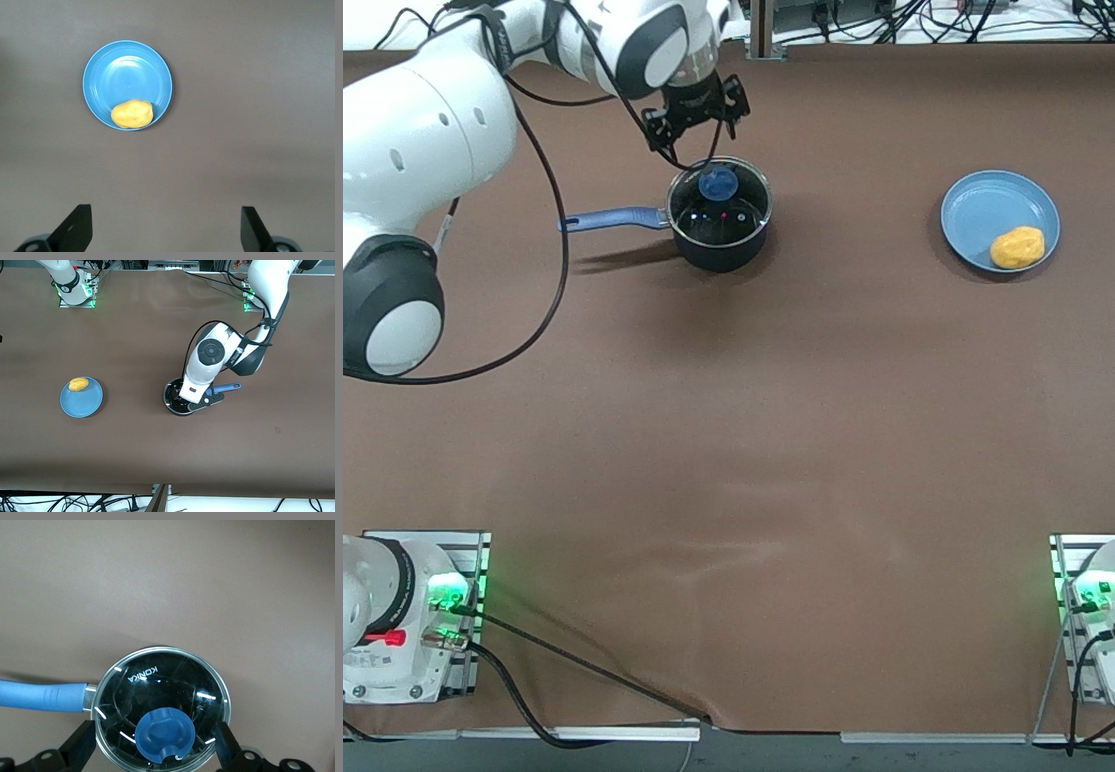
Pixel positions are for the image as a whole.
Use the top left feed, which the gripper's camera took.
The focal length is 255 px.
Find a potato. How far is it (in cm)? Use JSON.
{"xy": [132, 114], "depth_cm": 54.4}
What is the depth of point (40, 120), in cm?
59.8
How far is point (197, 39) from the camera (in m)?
0.570
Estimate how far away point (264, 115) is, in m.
0.594
